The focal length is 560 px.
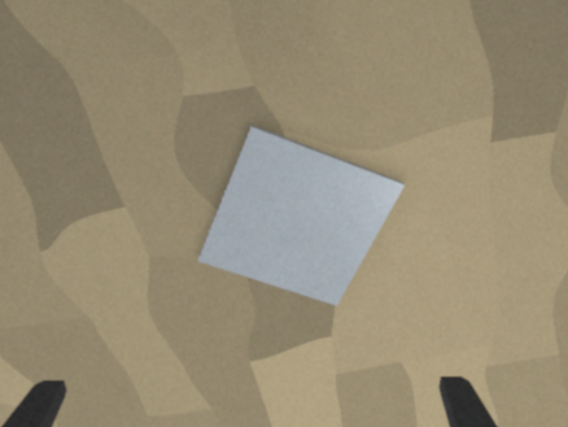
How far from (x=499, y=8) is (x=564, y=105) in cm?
4.1

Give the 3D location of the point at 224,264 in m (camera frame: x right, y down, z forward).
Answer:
(-0.022, 0.019, 0.213)

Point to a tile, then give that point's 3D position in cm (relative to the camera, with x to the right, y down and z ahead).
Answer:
(297, 217), at (0.5, 0.1, 20.3)

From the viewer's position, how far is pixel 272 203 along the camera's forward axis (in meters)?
0.200

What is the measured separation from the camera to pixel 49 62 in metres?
0.178

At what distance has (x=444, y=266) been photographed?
217 millimetres

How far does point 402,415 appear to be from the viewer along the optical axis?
0.257m

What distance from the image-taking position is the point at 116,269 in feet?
0.710

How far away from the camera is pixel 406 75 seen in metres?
0.180

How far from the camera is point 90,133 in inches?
7.46

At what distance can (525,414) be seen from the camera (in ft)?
0.845

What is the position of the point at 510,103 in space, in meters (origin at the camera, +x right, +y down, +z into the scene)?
(0.075, -0.037, 0.185)
